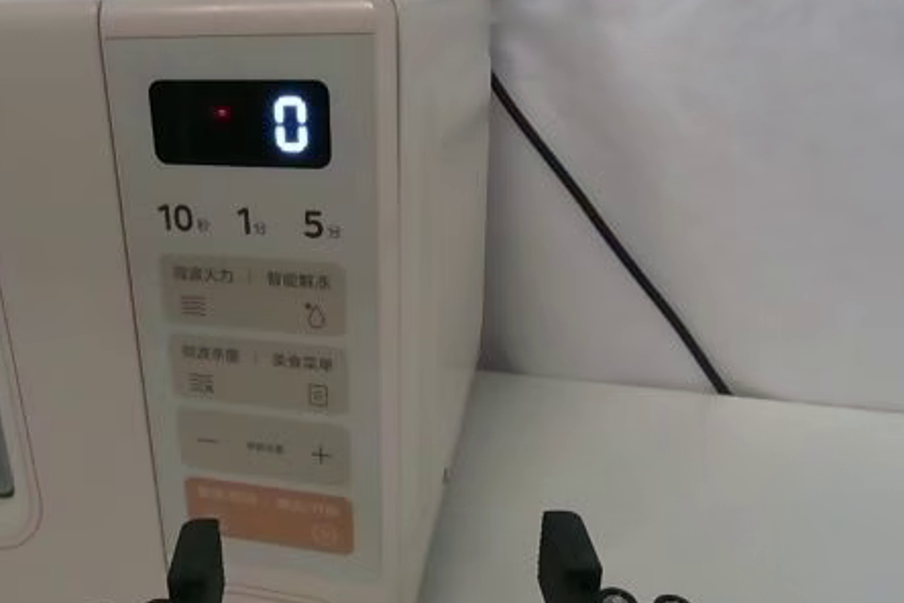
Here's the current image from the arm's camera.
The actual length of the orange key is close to 2.3 inches.
